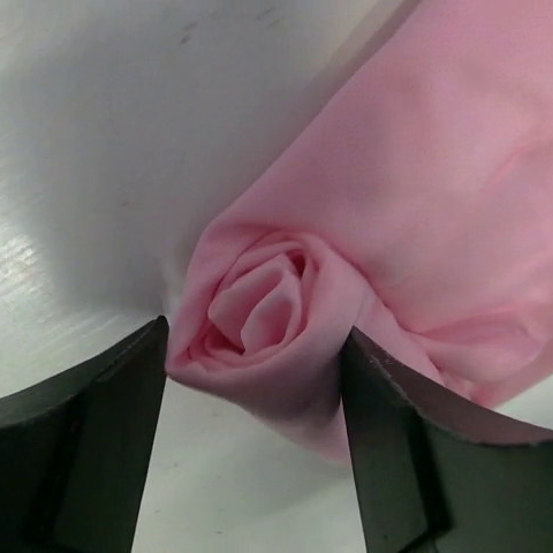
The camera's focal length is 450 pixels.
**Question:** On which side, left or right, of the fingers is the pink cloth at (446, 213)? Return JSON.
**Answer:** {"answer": "right"}

